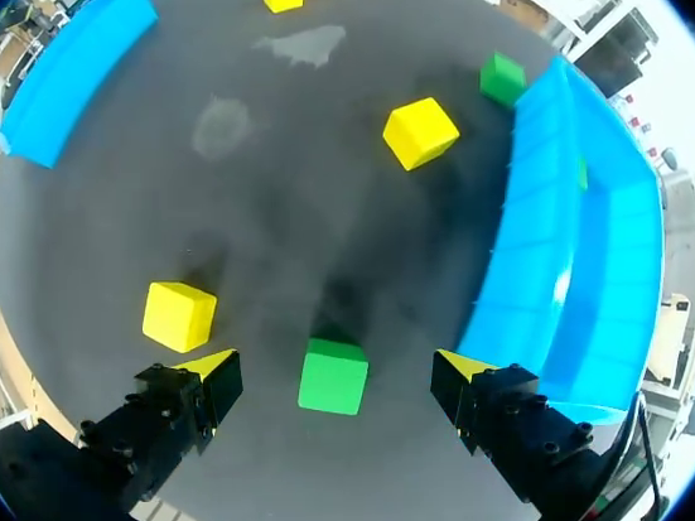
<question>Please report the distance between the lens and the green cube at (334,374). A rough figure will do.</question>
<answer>113 millimeters or so.</answer>
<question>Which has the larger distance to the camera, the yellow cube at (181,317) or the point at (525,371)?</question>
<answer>My answer is the yellow cube at (181,317).</answer>
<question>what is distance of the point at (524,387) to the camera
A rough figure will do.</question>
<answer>Roughly 58 millimeters.</answer>
